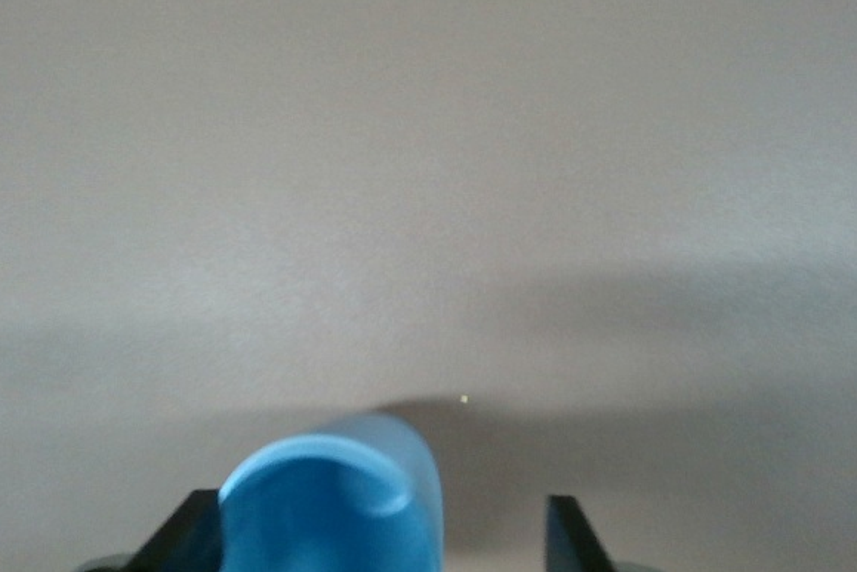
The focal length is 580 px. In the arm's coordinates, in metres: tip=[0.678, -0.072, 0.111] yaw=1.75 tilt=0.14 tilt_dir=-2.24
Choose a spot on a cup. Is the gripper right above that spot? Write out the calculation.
Cup: pixel (332, 511)
Spot straight below the gripper: (409, 472)
Error right in the image ≈ -0.042 m
Error up in the image ≈ -0.030 m
Image right, in the arm's axes = (cos(yaw), sin(yaw)) = (cos(1.75), sin(1.75)) = (-0.178, 0.984)
Image up, in the arm's axes = (-sin(yaw), cos(yaw)) = (-0.984, -0.178)
Move = error right × image right + error up × image up = -0.042 × (-0.178, 0.984) + (-0.030) × (-0.984, -0.178) = (0.037, -0.036) m
Target = tip + move = (0.678, -0.072) + (0.037, -0.036) = (0.715, -0.108) m
Length of the move = √(0.037² + (-0.036)²) = 0.052 m
Lined up (within 0.02 m)? 0.052 ≥ 0.02, so no
